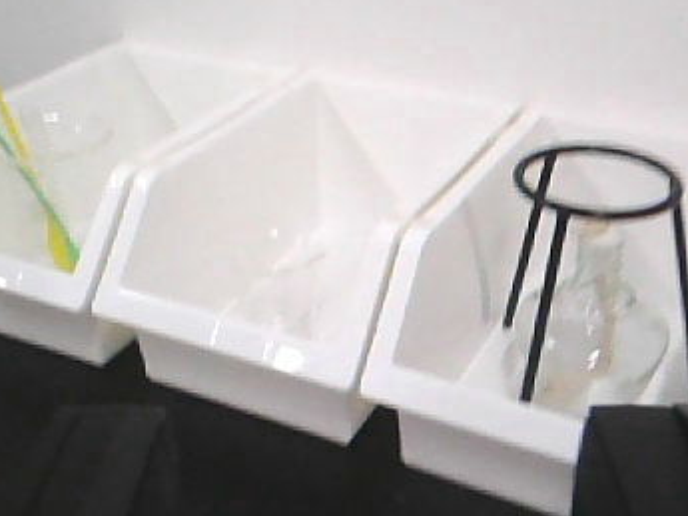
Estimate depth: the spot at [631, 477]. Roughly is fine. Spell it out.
four inches
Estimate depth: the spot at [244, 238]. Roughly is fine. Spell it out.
twenty-four inches
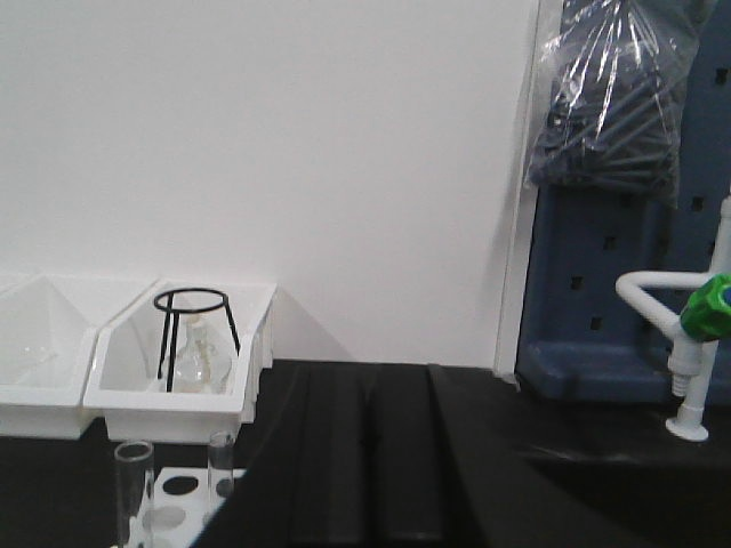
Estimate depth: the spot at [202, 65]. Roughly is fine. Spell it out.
twenty-eight inches
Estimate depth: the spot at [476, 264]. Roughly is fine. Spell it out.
thirty inches
